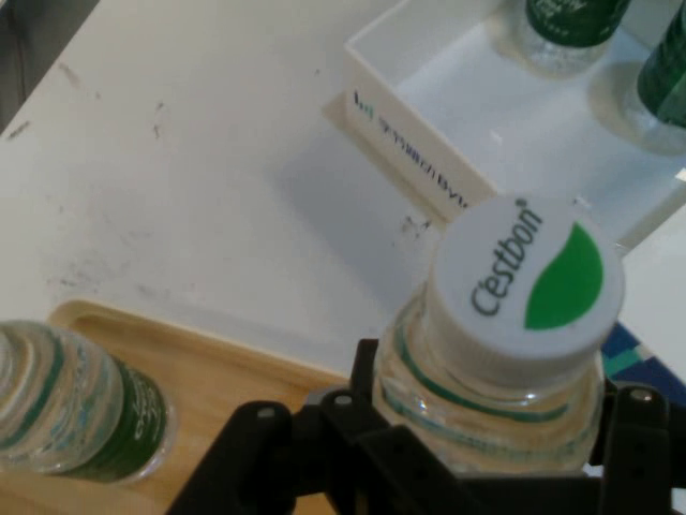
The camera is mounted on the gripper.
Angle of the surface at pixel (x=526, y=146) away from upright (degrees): 90
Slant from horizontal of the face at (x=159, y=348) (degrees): 4
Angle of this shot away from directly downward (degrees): 20
